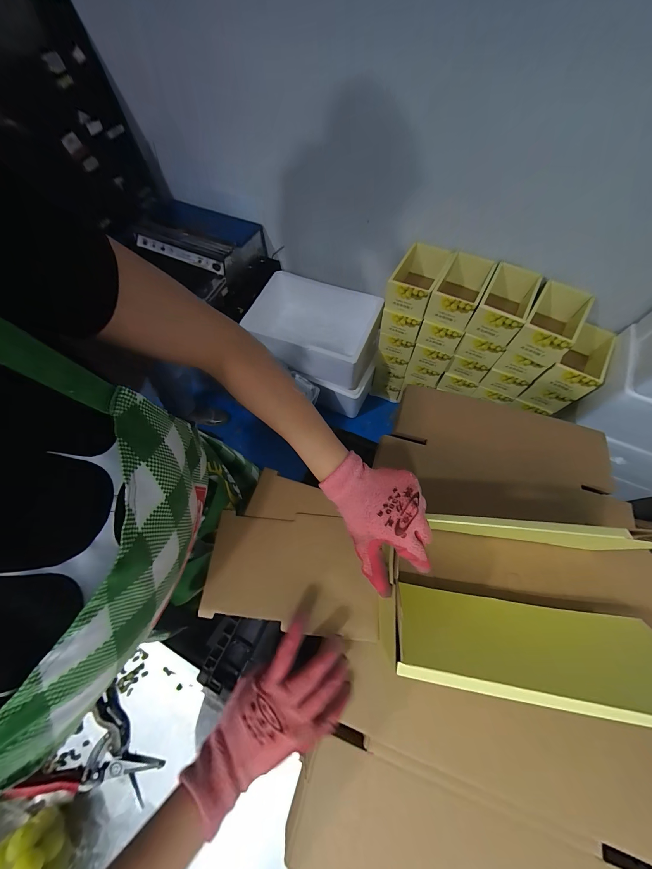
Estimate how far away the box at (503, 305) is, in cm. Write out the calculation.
Edge pixels: (523, 268), (486, 340)
Real size ≈ 26.0 cm
Apparent size = √((523 − 486)² + (340 − 268)²) = 81 px
Focal length ≈ 280 px
Distance = focal length × real size / apparent size = 280 × 26.0 / 81 = 89.9 cm
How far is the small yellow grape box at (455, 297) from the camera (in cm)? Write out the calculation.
Edge pixels: (475, 255), (442, 325)
Real size ≈ 25.7 cm
Apparent size = √((475 − 442)² + (325 − 255)²) = 77 px
Distance = focal length × real size / apparent size = 280 × 25.7 / 77 = 93.5 cm
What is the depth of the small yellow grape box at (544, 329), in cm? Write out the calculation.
Edge pixels: (574, 287), (531, 360)
Real size ≈ 26.4 cm
Apparent size = √((574 − 531)² + (360 − 287)²) = 85 px
Distance = focal length × real size / apparent size = 280 × 26.4 / 85 = 87.0 cm
